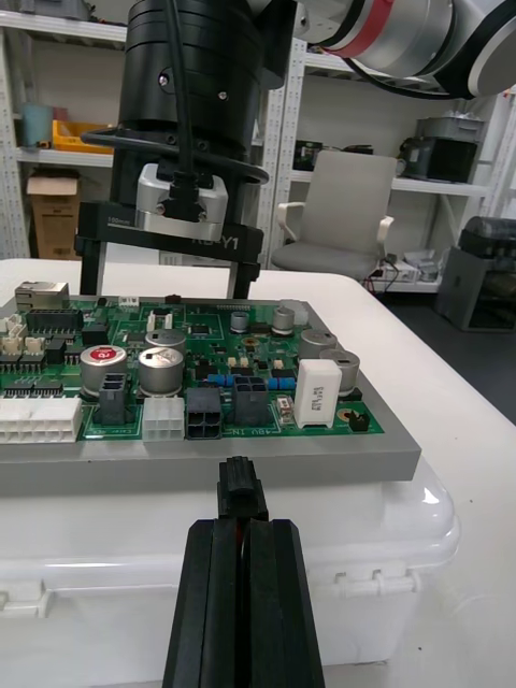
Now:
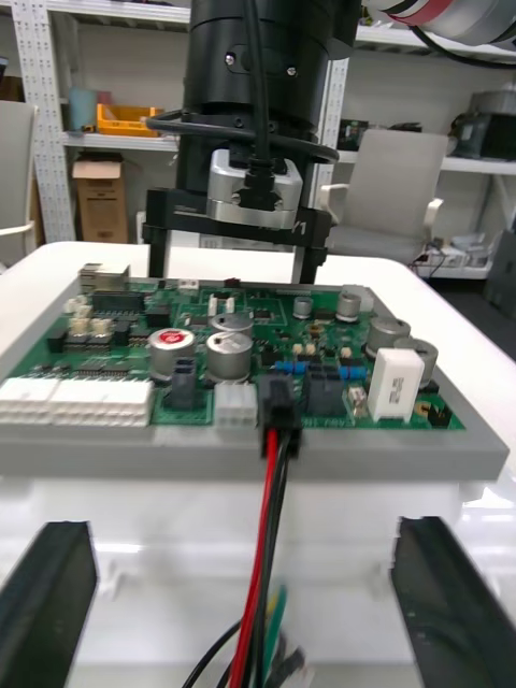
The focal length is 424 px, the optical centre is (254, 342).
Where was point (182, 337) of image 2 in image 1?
[113, 353]
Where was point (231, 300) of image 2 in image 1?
[170, 316]
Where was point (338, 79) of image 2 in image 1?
[292, 101]
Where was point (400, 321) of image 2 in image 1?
[328, 333]
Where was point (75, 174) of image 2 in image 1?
[30, 190]
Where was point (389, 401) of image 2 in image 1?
[311, 409]
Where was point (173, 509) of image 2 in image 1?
[104, 523]
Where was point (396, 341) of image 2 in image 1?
[321, 352]
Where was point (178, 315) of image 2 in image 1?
[117, 332]
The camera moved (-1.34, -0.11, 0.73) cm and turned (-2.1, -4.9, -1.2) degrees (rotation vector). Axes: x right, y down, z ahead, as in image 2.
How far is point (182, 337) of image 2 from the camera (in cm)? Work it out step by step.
In image 1: (113, 353)
Lens distortion: small
Corrected for the turn = (113, 353) rotated by (2.1, 4.9, 1.2) degrees = (152, 335)
Disparity in x = 152 − 182 = -30 px
Pixels from centre = 152 − 254 = -102 px
Depth = (focal length × move right − pixels from centre × move ahead) / disparity = (424 × (-1.34) − (-102) × 0.73) / (-30) = (-568.16 − (-74.46)) / (-30) = -493.7 / (-30) = 16.5 cm
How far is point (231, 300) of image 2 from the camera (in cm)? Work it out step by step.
In image 1: (170, 316)
Lens distortion: small
Corrected for the turn = (170, 316) rotated by (2.1, 4.9, 1.2) degrees = (208, 299)
Disparity in x = 208 − 231 = -23 px
Pixels from centre = 208 − 254 = -46 px
Depth = (focal length × move right − pixels from centre × move ahead) / disparity = (424 × (-1.34) − (-46) × 0.73) / (-23) = (-568.16 − (-33.58)) / (-23) = -534.58 / (-23) = 23.2 cm
